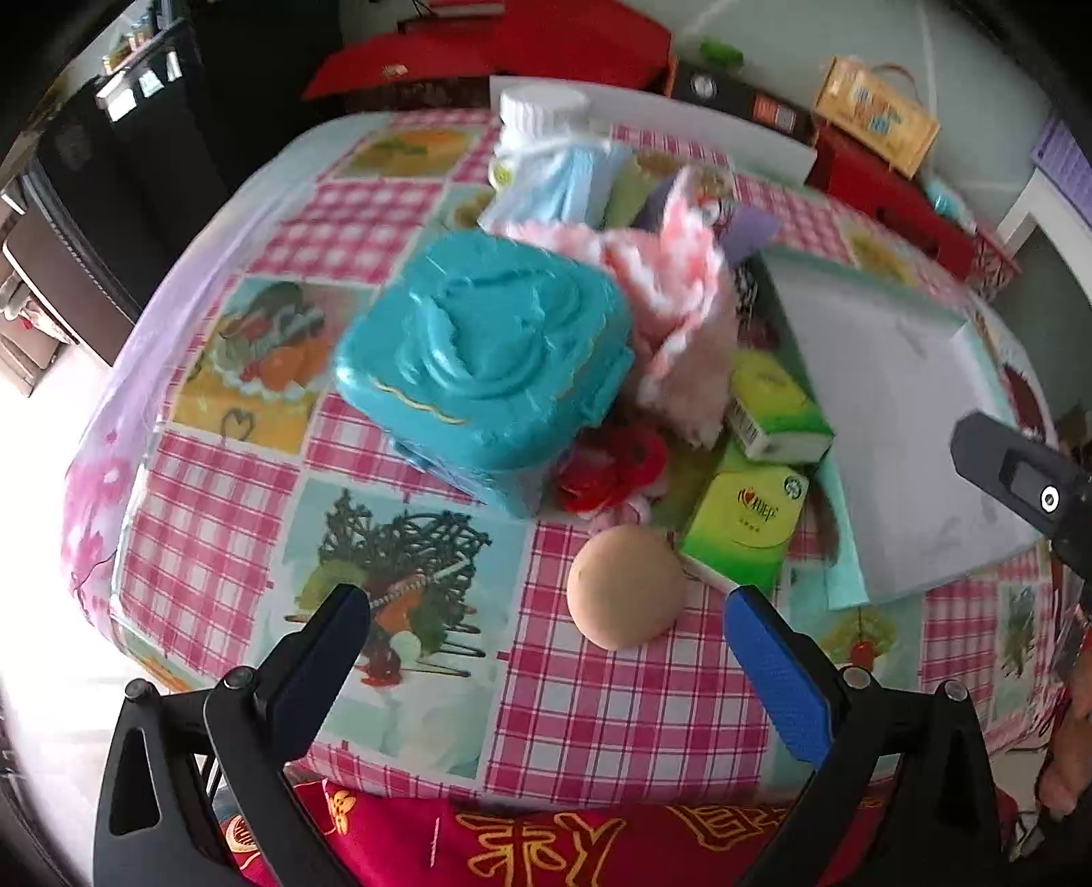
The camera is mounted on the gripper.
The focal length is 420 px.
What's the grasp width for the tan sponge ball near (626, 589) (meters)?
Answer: 0.052 m or so.
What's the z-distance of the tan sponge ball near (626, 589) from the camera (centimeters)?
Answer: Around 16.5 cm.
